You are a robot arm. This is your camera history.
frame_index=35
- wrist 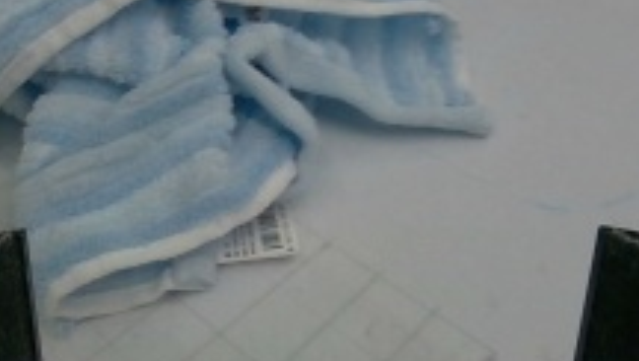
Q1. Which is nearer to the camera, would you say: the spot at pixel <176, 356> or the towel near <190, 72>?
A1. the spot at pixel <176, 356>

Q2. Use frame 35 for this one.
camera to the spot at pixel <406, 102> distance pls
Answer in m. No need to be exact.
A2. 0.25 metres

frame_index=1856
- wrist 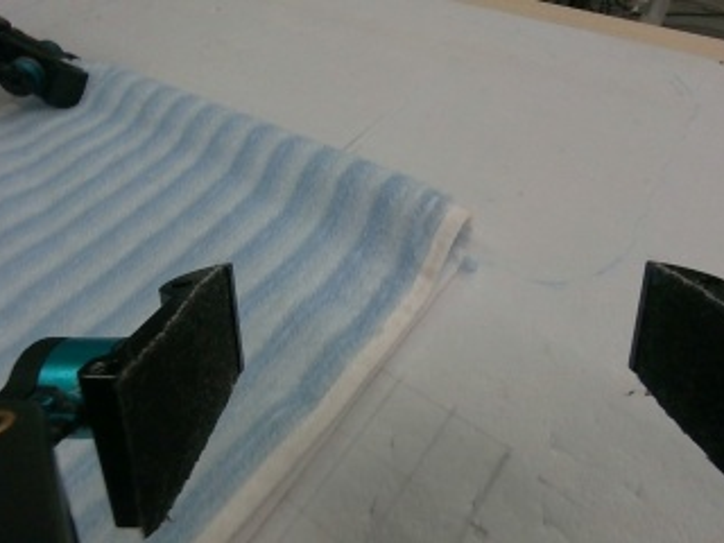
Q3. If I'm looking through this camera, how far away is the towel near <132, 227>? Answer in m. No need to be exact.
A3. 0.22 metres

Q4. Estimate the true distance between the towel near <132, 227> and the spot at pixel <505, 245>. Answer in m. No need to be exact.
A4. 0.16 metres

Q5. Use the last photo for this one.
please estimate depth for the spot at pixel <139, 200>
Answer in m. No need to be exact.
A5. 0.23 metres

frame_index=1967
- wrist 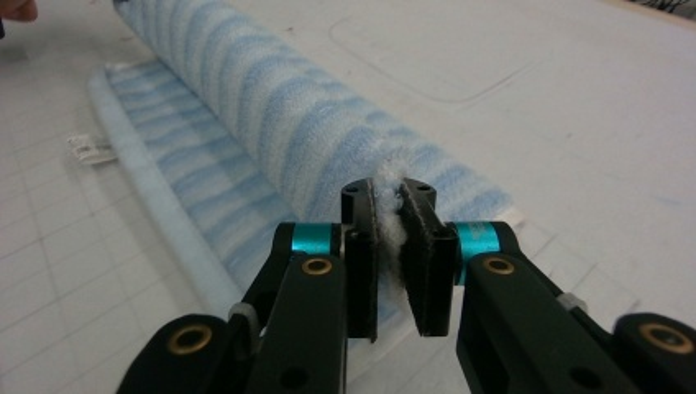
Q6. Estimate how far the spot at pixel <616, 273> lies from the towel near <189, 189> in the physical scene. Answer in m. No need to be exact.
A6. 0.21 metres

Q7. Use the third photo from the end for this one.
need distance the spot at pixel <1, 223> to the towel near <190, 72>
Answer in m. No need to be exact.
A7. 0.08 metres

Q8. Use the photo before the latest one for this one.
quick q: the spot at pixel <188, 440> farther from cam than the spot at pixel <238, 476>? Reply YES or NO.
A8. NO

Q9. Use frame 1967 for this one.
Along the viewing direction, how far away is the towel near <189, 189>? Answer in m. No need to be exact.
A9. 0.19 metres

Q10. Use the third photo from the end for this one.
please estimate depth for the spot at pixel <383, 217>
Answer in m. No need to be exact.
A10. 0.21 metres

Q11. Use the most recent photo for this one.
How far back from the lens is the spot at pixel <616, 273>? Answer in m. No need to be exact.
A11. 0.15 metres

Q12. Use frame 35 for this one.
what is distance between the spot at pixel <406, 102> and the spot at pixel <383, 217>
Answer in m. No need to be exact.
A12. 0.06 metres

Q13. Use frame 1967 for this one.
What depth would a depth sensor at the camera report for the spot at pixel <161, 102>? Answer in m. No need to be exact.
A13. 0.23 metres

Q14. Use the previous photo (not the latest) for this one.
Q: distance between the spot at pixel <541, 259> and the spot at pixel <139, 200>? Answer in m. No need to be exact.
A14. 0.18 metres

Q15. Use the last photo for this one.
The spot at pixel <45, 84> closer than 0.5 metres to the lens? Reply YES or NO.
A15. YES

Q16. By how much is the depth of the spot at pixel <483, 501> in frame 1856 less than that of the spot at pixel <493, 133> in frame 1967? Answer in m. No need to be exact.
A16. 0.08 metres

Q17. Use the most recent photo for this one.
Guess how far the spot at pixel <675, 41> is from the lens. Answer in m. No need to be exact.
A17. 0.27 metres

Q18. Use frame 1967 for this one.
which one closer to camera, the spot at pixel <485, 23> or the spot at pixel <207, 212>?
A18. the spot at pixel <207, 212>

